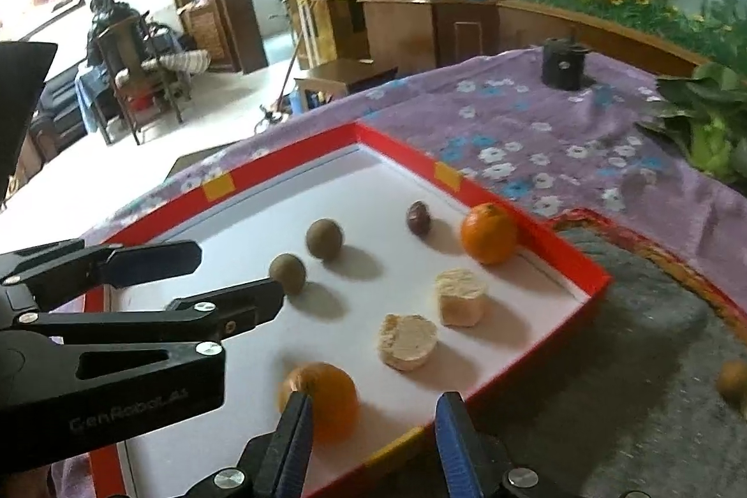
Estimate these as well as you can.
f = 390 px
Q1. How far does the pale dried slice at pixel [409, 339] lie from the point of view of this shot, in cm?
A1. About 17.8 cm from the camera.

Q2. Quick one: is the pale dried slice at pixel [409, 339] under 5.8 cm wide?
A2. yes

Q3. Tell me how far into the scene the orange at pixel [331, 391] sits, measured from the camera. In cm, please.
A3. 15.5 cm or so.

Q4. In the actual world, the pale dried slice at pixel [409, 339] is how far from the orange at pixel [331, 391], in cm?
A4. ~4.5 cm

